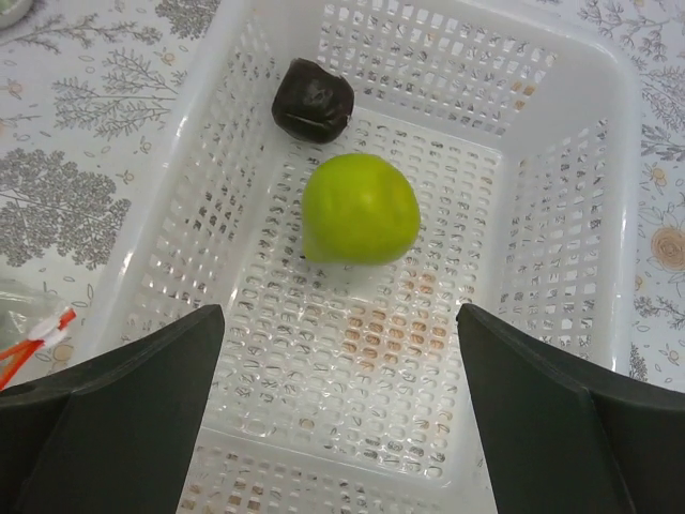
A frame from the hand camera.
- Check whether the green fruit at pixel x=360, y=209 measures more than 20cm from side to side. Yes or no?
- no
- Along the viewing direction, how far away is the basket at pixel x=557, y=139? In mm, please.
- about 307mm
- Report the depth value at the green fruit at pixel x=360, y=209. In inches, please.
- about 9.4in
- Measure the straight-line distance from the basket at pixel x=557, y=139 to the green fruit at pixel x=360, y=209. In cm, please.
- about 17.4cm
